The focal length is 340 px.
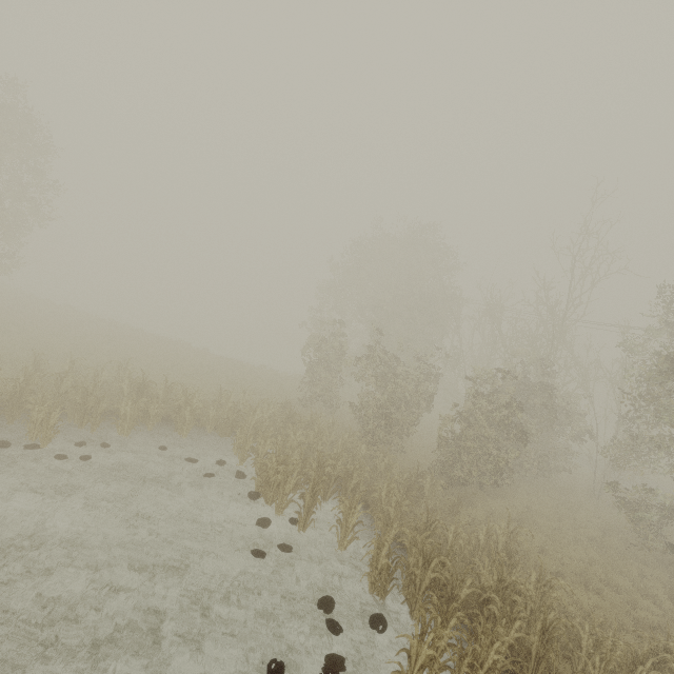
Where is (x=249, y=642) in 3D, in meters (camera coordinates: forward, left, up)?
(6.59, 1.72, -5.98)

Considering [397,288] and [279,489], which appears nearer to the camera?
[279,489]

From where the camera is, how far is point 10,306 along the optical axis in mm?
23859

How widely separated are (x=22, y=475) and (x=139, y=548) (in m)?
4.17

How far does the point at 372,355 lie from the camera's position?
1722 cm

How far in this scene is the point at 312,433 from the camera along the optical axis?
45.1 ft

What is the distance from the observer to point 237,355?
114 ft

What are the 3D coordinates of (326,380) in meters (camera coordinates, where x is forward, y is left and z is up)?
(19.86, 0.59, -2.58)

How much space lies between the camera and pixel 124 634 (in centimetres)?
611

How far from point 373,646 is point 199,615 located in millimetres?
3713

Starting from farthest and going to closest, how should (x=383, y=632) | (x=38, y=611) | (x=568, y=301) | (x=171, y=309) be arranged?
1. (x=171, y=309)
2. (x=568, y=301)
3. (x=383, y=632)
4. (x=38, y=611)

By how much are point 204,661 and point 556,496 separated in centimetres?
1828

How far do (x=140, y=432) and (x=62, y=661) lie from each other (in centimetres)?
837

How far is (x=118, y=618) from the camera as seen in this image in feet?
20.8

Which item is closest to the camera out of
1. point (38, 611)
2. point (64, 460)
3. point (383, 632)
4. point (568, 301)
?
point (38, 611)

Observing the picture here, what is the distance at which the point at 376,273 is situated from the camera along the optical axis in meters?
33.2

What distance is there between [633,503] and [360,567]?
12076 mm

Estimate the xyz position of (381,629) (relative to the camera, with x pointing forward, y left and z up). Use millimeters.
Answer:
(7359, -977, -6382)

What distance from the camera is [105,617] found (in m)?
6.30

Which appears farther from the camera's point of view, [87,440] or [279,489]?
[87,440]

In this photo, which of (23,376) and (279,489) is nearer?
(279,489)

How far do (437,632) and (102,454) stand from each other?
35.4ft
